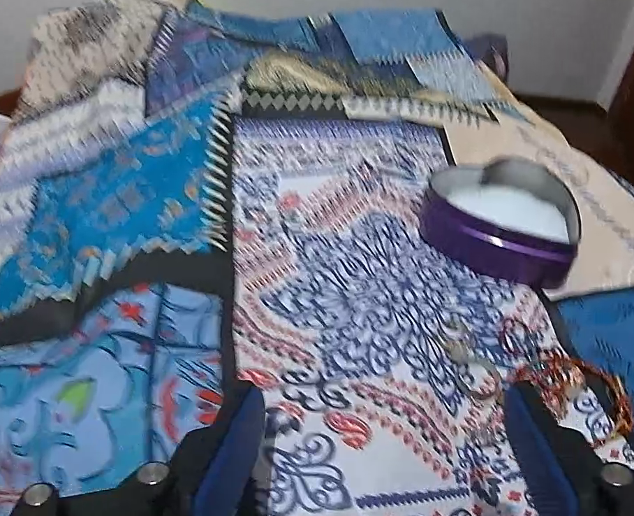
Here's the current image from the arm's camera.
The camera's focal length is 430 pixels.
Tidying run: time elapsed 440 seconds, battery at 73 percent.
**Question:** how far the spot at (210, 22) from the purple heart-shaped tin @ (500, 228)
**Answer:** About 64cm

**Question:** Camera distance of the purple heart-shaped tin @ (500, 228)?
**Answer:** About 21cm

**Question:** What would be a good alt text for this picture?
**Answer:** A gripper reaches over a colorful bedspread with an open metal tin and some jewelry on it.

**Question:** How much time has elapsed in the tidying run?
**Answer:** 440 seconds

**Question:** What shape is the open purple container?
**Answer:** heart-shaped

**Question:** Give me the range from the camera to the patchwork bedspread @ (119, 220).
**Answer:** About 23cm

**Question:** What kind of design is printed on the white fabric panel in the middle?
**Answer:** blue and red ornate floral pattern

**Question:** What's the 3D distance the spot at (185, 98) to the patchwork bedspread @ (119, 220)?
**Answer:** About 24cm

